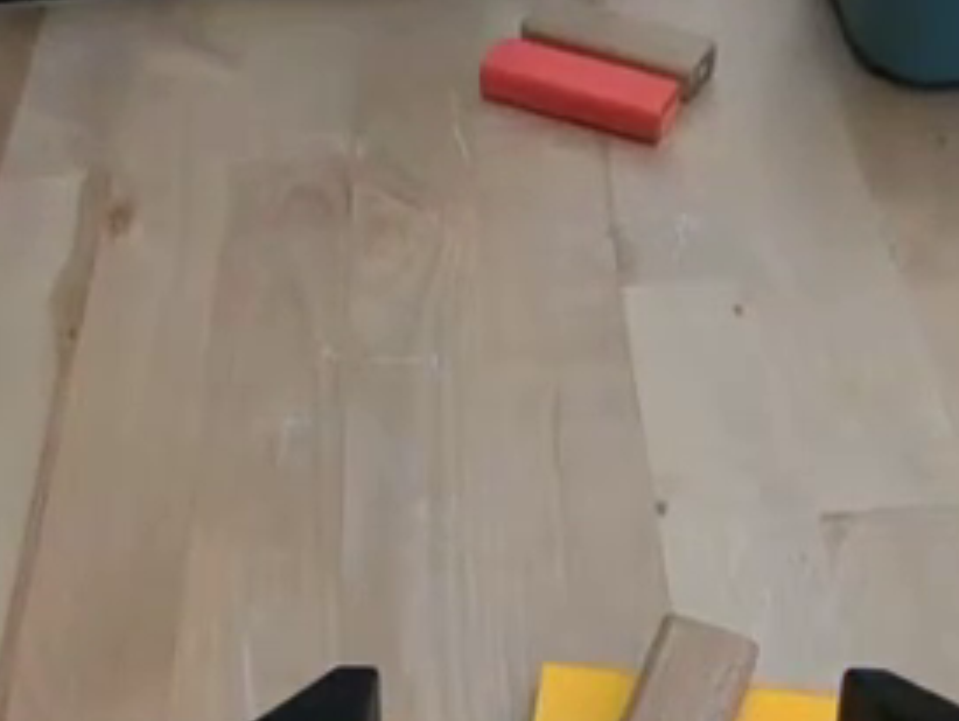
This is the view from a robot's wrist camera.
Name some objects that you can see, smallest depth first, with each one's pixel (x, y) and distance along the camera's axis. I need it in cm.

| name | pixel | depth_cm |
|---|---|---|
| red block | [631, 103] | 42.0 |
| brown wooden block | [684, 57] | 43.2 |

